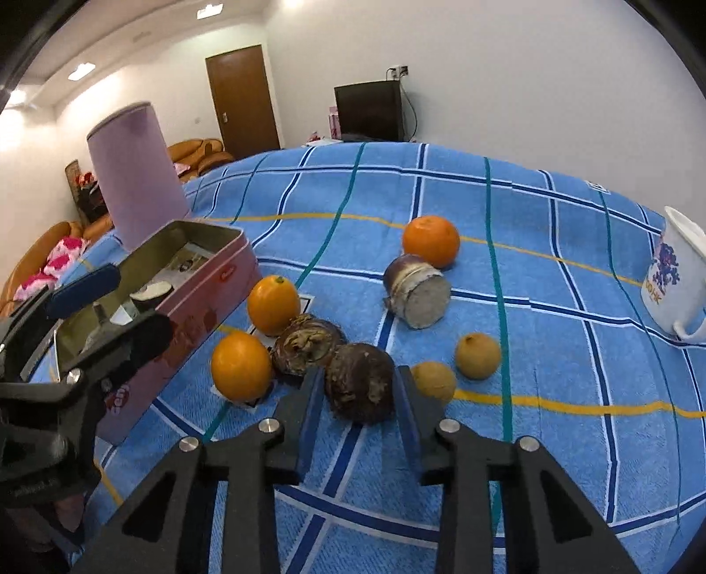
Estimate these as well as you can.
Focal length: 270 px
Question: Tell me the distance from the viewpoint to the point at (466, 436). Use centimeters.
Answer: 7.2 centimeters.

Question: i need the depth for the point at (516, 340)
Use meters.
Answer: 0.151 meters.

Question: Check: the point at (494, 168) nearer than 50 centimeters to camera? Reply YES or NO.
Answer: YES.

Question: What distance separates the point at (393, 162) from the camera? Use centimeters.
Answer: 28.5 centimeters.

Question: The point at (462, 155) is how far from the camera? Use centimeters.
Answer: 26.4 centimeters.

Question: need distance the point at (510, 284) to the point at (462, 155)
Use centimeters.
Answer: 17.5 centimeters.

